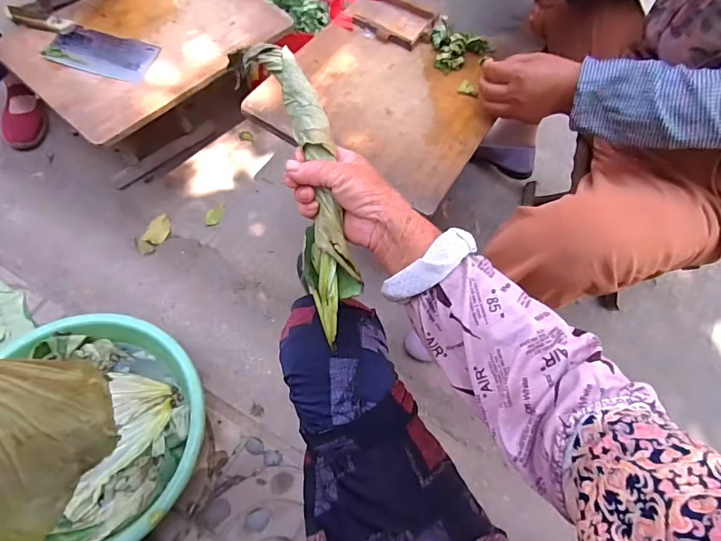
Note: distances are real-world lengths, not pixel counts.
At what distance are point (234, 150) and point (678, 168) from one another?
0.925 meters

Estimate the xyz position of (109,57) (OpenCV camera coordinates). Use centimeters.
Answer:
(-48.8, -41.4, 81.8)

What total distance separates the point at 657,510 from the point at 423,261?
0.694 ft

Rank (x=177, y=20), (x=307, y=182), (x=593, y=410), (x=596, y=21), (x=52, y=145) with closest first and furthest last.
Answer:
(x=593, y=410) → (x=307, y=182) → (x=596, y=21) → (x=177, y=20) → (x=52, y=145)

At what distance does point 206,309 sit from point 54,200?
1.498ft

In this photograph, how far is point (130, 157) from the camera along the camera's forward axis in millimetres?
1010

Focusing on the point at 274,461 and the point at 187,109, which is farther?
the point at 187,109

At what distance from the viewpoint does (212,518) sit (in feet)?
2.216

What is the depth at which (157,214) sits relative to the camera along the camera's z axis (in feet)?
3.228

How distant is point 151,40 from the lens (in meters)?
0.856

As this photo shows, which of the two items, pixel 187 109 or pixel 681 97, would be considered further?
pixel 187 109

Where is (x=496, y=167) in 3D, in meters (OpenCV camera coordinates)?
(0.348, -0.268, 1.134)

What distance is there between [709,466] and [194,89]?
0.895 meters

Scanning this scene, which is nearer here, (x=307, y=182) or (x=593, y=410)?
(x=593, y=410)

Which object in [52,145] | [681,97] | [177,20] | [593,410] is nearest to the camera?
[593,410]

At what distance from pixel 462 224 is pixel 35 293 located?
3.035 ft

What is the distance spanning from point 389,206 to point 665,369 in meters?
0.973

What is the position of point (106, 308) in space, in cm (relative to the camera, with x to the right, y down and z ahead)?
(-47.1, 6.9, 78.6)

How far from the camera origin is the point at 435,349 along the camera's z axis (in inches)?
15.39

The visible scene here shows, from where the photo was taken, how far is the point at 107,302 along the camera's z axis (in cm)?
79.9

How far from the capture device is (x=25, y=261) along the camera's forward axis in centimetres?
81.9

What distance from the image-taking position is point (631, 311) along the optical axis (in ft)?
3.438

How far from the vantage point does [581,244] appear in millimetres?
528
